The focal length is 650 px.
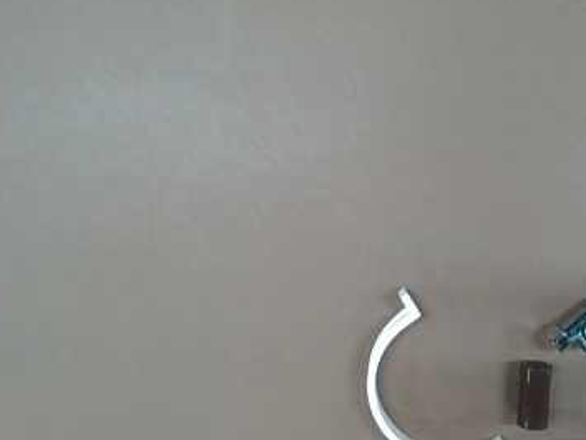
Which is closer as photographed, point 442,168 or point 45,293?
point 442,168

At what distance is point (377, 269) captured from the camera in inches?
23.65

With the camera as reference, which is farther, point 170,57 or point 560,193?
point 170,57

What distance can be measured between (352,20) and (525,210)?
232 mm

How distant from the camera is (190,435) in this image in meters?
0.634

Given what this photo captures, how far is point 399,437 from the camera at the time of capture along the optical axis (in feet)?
1.922

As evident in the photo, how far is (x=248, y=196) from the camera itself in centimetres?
61.5

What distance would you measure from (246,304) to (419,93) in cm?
25.3

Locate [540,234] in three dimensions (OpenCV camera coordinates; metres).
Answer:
(0.230, 0.013, 0.578)

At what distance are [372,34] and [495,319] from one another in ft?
0.937

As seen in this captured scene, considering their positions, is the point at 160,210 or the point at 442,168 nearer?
the point at 442,168

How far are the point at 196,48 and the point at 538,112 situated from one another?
1.031 ft

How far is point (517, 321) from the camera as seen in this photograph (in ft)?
1.916

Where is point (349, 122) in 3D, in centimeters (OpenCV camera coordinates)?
(5.3, -8.8, 59.8)

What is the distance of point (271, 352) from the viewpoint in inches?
24.35

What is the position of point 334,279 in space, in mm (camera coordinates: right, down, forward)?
(40, 57, 607)

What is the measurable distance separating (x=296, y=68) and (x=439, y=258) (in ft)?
0.708

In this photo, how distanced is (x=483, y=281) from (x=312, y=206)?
17.5cm

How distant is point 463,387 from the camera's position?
594 mm

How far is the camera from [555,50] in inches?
22.41

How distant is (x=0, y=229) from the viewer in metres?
0.649
